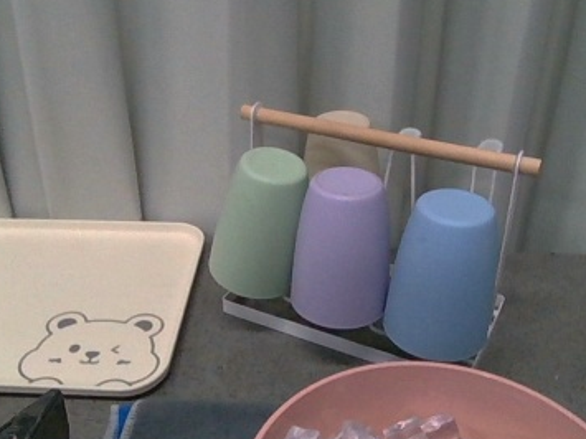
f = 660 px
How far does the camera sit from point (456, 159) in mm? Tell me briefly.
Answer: 500 millimeters.
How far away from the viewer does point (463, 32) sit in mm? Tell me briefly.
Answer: Approximately 659 millimeters.
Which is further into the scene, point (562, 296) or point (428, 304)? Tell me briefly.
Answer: Point (562, 296) is the more distant one.
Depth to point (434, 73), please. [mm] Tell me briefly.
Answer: 682 millimeters or so.
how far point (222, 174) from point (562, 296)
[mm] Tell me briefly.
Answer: Just about 362 millimeters.
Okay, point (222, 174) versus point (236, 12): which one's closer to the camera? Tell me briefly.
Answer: Point (236, 12) is closer.
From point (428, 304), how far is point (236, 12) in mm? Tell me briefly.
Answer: ~320 millimeters
